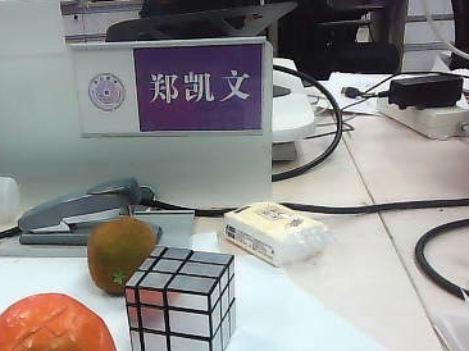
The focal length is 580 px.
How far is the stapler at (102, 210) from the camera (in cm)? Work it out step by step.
Actual size ≈ 14.2 cm
Edge pixels: (19, 238), (152, 194)
Size in the image = sqrt((152 - 19)^2 + (238 - 194)^2) = 140 px
Distance from the camera = focal length * actual size / size in the image = 580 * 14.2 / 140 = 58.8 cm
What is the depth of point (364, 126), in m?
0.841
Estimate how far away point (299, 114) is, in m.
0.719
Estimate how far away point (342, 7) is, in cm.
367.5
